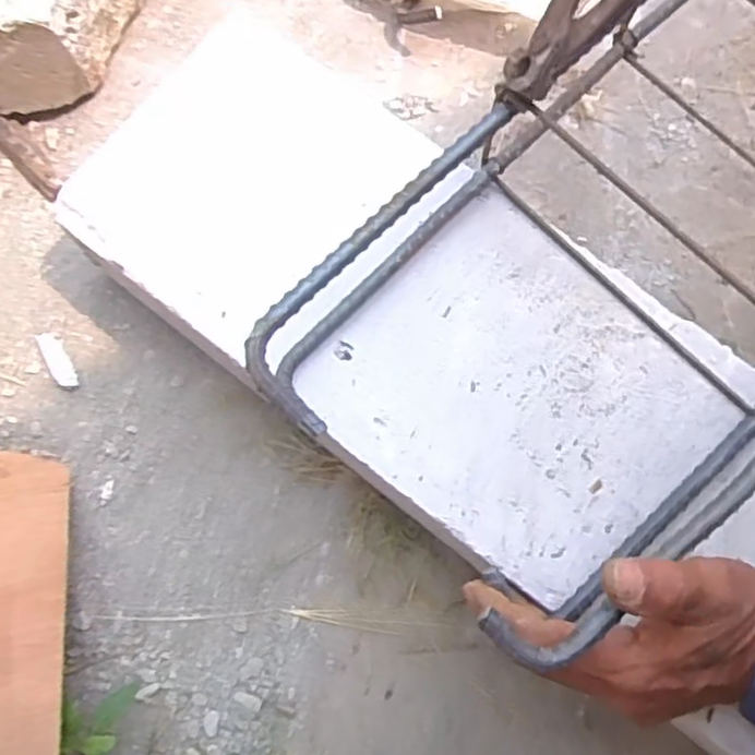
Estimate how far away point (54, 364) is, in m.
0.560
